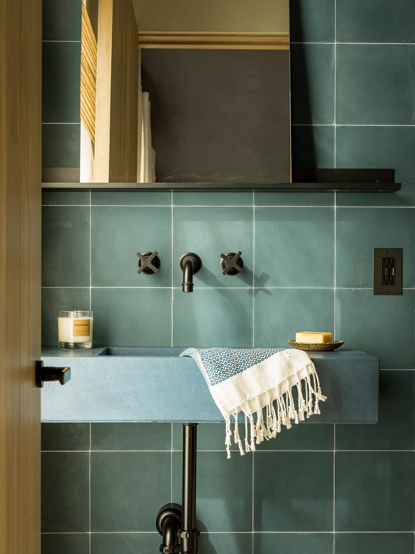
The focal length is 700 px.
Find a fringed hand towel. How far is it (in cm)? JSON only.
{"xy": [259, 388], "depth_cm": 148.5}
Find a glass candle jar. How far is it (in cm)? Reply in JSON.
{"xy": [75, 329], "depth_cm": 168.1}
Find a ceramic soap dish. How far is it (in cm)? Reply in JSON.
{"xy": [316, 345], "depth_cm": 164.9}
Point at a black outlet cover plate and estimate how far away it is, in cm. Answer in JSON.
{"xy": [378, 271], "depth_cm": 178.2}
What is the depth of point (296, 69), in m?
1.787
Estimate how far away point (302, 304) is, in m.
1.782
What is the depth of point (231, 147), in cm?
174.1
